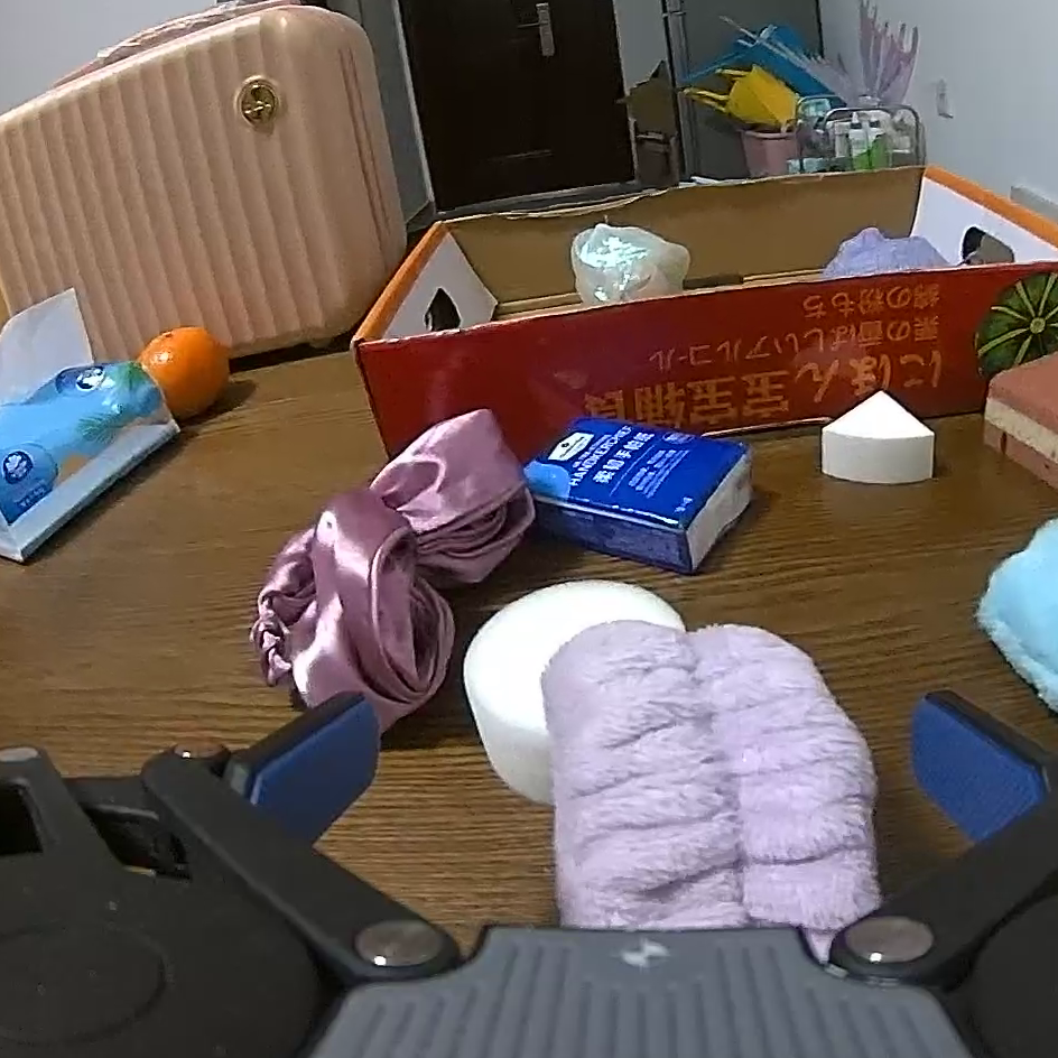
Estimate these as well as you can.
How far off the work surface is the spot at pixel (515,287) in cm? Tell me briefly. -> It's 2.2 cm up.
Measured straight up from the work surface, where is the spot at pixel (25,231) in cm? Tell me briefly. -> It's 15.0 cm up.
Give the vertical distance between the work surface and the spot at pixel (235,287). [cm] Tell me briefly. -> Its height is 6.4 cm.
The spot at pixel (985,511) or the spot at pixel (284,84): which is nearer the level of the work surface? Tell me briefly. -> The spot at pixel (985,511) is lower.
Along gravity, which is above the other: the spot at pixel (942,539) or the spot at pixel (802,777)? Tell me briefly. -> It's the spot at pixel (802,777).
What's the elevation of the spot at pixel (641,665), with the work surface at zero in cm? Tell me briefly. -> It's 6.5 cm up.
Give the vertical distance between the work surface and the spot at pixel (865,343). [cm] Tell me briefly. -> It's 4.2 cm up.
